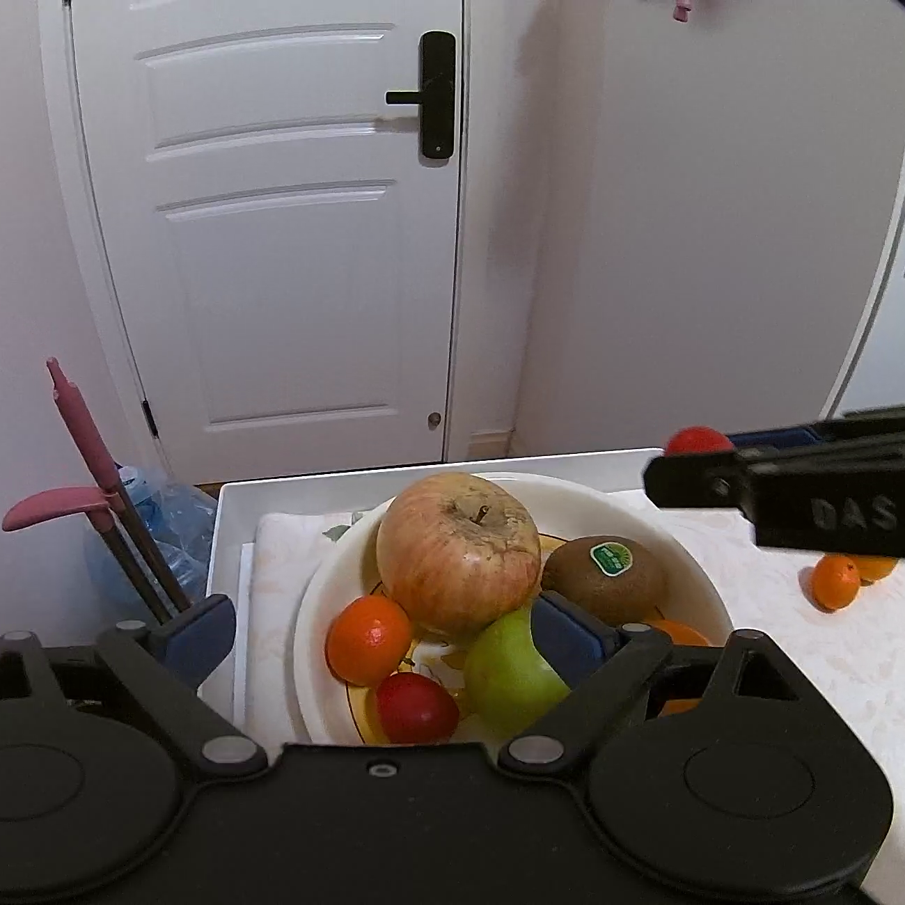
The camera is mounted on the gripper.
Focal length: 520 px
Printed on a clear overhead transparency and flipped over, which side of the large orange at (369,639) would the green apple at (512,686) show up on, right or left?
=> left
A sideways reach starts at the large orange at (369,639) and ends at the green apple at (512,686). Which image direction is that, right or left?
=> right
